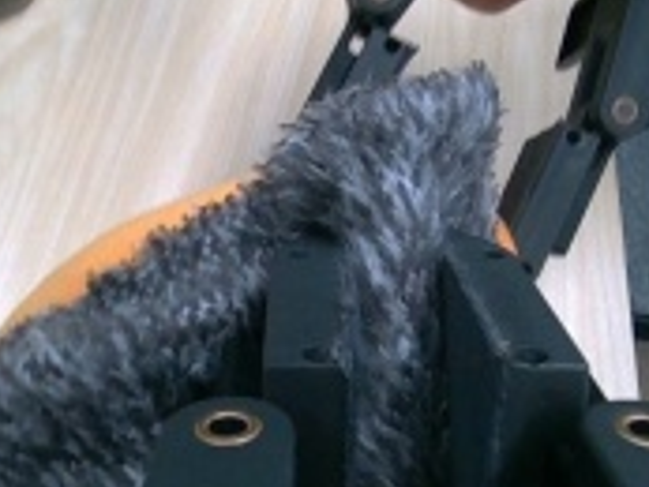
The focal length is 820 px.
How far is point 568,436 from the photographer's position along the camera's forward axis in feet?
0.244

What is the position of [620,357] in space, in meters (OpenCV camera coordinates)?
(0.100, 0.039, 0.277)

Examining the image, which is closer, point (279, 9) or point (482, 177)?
point (482, 177)

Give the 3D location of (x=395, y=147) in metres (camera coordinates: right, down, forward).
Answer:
(0.008, -0.011, 0.098)

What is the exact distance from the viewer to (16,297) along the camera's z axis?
0.842 ft

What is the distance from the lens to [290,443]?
0.067 meters

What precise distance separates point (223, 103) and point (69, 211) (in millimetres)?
78

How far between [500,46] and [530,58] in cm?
1.4

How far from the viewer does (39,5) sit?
0.342 m

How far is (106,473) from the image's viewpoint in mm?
95

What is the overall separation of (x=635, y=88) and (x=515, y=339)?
0.095 metres

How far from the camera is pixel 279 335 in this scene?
80 millimetres

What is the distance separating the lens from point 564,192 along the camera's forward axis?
0.155 meters

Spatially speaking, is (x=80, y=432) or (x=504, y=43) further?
(x=504, y=43)

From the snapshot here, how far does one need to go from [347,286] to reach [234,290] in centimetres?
1.3

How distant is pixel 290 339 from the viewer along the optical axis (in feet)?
0.259

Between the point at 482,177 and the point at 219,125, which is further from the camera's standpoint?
the point at 219,125
